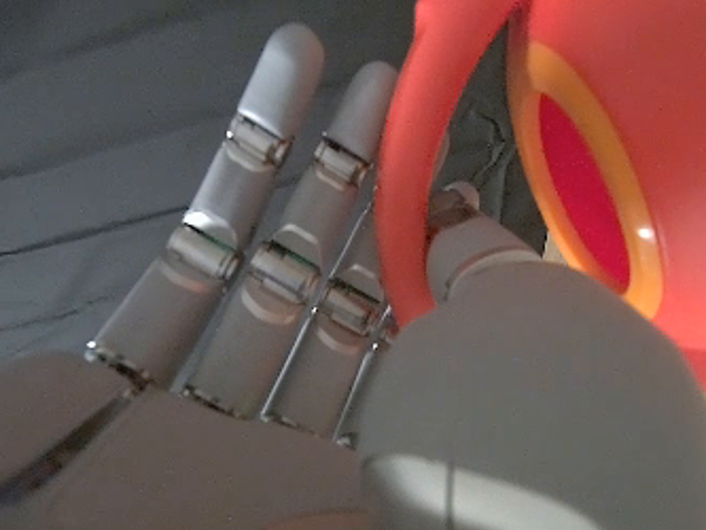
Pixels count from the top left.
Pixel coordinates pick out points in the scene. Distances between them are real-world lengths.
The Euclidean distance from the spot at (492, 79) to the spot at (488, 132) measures 54 mm.
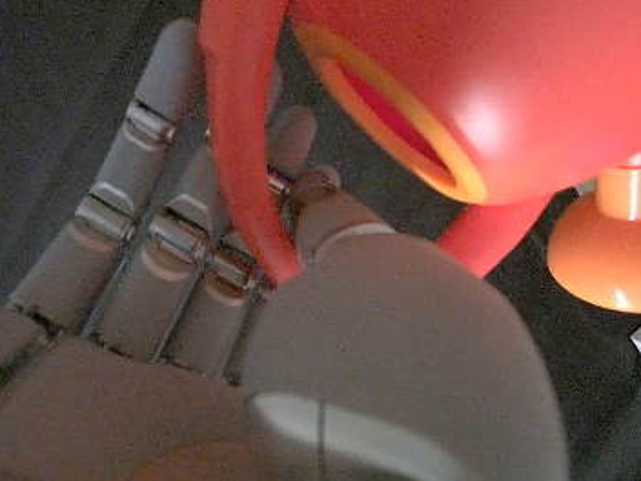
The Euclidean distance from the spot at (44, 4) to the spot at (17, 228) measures 278 mm.
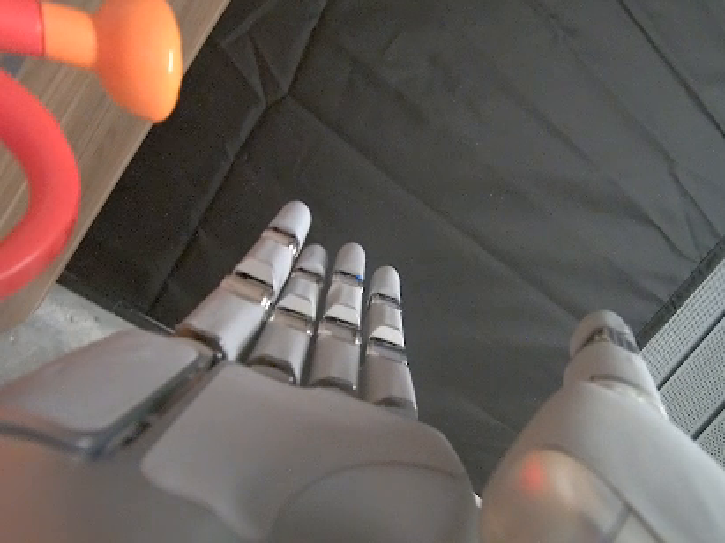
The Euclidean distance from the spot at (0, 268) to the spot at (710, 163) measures 889 mm.
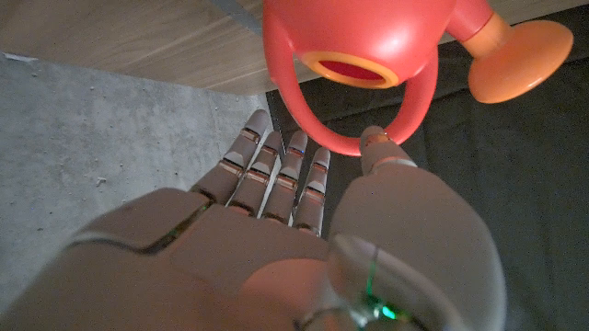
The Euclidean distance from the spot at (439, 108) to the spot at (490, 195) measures 215 mm.
